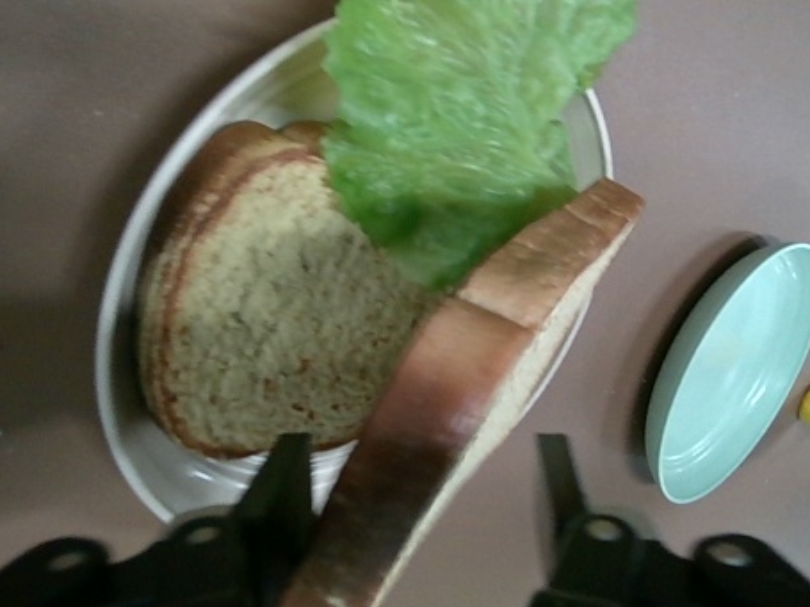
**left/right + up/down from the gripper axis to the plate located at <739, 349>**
right 8.3 in / down 2.9 in

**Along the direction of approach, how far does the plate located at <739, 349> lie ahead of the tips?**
13.4 in

